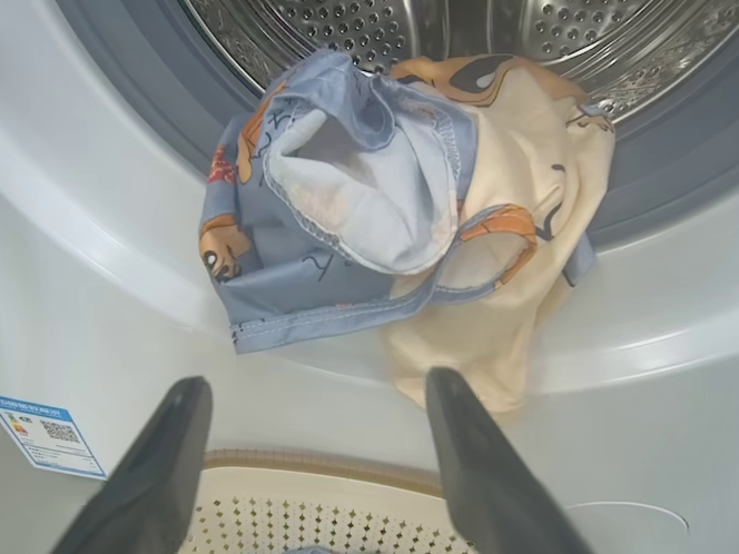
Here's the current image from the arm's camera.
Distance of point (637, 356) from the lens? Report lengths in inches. 11.2 in
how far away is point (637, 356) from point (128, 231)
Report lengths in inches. 10.7 in
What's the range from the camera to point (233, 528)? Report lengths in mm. 410 mm
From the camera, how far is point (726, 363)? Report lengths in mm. 269 mm
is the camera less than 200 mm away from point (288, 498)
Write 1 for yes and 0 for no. 0
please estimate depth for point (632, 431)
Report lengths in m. 0.313 m
